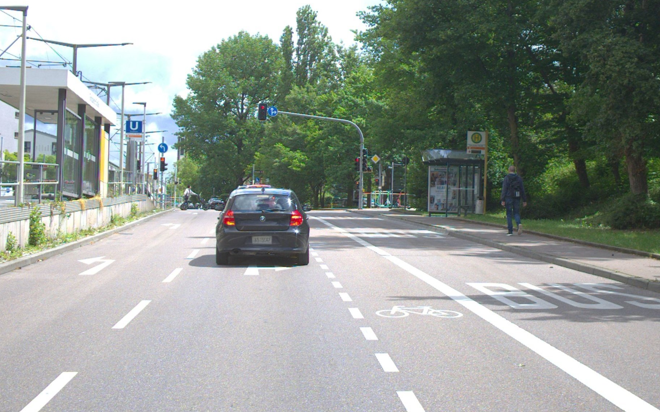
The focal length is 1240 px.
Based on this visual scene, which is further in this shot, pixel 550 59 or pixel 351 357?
pixel 550 59

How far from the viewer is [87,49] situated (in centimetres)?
7283

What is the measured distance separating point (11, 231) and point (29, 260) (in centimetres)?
112

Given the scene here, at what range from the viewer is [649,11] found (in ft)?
112

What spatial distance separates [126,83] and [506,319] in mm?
32146

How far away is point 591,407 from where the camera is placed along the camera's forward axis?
28.2 ft

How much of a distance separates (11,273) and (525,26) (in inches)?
1191

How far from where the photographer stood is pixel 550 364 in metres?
10.6

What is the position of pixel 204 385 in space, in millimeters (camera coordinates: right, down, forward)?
(-953, 1358, 9445)

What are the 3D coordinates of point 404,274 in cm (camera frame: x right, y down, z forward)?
(125, 114, 2094)

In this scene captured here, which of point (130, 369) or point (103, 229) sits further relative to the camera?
point (103, 229)

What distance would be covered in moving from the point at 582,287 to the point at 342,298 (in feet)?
13.7

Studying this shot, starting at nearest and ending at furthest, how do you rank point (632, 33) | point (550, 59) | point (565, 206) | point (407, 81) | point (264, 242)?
point (264, 242) → point (632, 33) → point (565, 206) → point (550, 59) → point (407, 81)

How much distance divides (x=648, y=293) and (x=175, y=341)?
831 centimetres

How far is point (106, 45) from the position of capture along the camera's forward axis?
7310 cm

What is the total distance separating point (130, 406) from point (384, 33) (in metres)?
50.2

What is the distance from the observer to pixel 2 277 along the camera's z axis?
19.3 meters

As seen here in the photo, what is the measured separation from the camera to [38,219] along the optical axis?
25.3 meters

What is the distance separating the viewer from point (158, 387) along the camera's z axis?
9298 millimetres

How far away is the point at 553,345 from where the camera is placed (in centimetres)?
1180

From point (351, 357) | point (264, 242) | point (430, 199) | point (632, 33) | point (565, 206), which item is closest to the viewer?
point (351, 357)

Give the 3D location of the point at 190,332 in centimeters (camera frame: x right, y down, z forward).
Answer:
(-142, 128, 1264)

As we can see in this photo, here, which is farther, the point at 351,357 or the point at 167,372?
the point at 351,357
